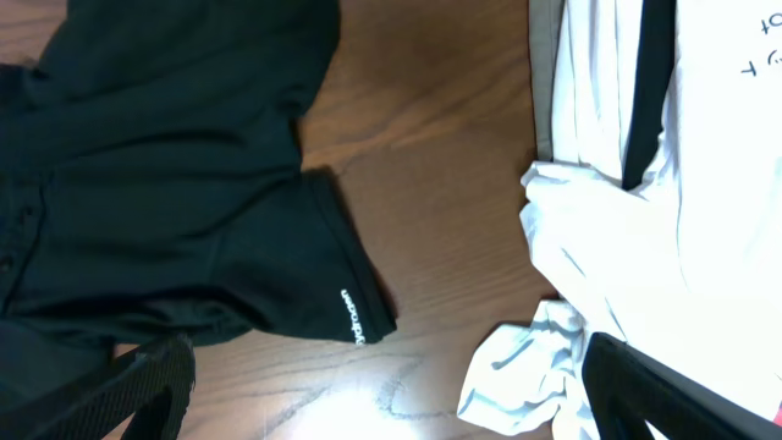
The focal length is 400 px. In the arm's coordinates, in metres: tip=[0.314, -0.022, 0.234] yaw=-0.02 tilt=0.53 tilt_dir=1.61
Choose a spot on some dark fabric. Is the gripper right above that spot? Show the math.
Dark fabric: at (648, 126)
Where the gripper would land: (398, 287)
Offset right in the image ~ 0.196 m
Offset up in the image ~ 0.129 m
Image right, in the arm's axes = (cos(yaw), sin(yaw)) = (cos(-0.02), sin(-0.02)) = (1.000, -0.020)
Image up, in the arm's axes = (-sin(yaw), cos(yaw)) = (0.020, 1.000)
Move = offset right * image right + offset up * image up = 0.196 * (1.000, -0.020) + 0.129 * (0.020, 1.000) = (0.199, 0.125) m
Goal = tip + move = (0.314, -0.022) + (0.199, 0.125) = (0.513, 0.103) m
Length of the move = sqrt(0.199**2 + 0.125**2) = 0.235 m
Lined up (within 0.02 m)? 0.235 >= 0.02, so no
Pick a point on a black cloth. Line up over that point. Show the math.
Black cloth: at (175, 234)
Where the gripper would land: (398, 287)
Offset right in the image ~ -0.197 m
Offset up in the image ~ 0.045 m
Image right, in the arm's axes = (cos(yaw), sin(yaw)) = (cos(-0.02), sin(-0.02)) = (1.000, -0.020)
Image up, in the arm's axes = (-sin(yaw), cos(yaw)) = (0.020, 1.000)
Move = offset right * image right + offset up * image up = -0.197 * (1.000, -0.020) + 0.045 * (0.020, 1.000) = (-0.196, 0.049) m
Goal = tip + move = (0.314, -0.022) + (-0.196, 0.049) = (0.118, 0.027) m
Length of the move = sqrt((-0.196)**2 + 0.049**2) = 0.202 m
Lined up before moving (within 0.02 m)? 0.202 >= 0.02, so no
